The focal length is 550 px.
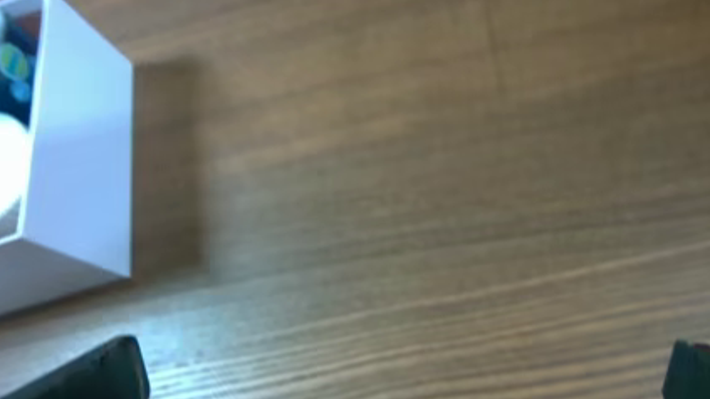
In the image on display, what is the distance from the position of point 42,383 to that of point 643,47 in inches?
14.90

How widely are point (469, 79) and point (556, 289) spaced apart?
0.515 feet

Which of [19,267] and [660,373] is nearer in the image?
[660,373]

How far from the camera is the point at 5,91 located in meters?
0.378

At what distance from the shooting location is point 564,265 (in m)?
0.309

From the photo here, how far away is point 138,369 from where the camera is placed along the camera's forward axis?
100 millimetres

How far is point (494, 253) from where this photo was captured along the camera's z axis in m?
0.324

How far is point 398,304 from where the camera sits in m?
0.330

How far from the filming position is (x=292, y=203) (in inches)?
14.85

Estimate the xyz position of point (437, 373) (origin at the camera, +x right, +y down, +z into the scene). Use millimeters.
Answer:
(47, 98, 310)

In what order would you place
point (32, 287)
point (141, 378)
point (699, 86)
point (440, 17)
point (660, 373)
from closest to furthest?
point (141, 378) < point (660, 373) < point (699, 86) < point (32, 287) < point (440, 17)

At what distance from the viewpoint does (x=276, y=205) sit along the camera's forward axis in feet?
1.248

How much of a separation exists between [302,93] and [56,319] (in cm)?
22.8

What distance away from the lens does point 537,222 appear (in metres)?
0.324

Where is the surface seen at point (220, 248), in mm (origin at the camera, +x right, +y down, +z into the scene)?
(-88, 32, 381)

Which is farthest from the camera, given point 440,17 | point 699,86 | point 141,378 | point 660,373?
point 440,17

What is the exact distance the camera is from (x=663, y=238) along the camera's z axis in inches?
11.73

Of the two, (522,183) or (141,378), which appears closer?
(141,378)

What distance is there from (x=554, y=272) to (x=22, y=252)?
0.981 feet

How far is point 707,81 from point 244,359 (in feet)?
1.121

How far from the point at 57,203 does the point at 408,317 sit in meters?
0.217

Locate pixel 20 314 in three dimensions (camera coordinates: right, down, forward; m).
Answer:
(-0.226, 0.078, 0.406)

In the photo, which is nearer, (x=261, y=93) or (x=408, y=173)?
(x=408, y=173)
